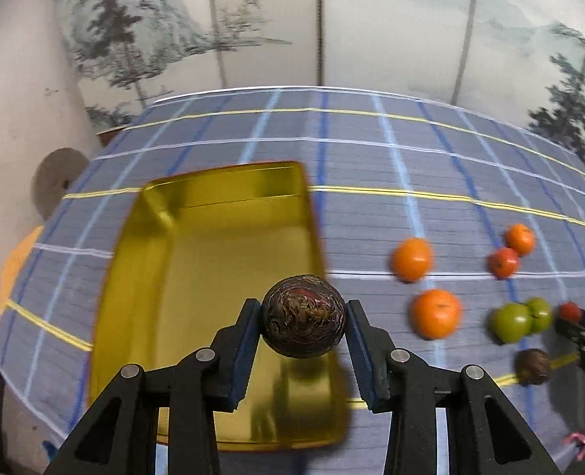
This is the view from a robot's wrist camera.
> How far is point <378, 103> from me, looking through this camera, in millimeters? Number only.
449
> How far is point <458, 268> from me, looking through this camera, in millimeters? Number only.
215
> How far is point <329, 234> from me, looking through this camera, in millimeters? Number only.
249
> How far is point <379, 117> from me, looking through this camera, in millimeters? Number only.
407
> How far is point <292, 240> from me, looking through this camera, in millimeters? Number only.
246
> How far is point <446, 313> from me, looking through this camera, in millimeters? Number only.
160
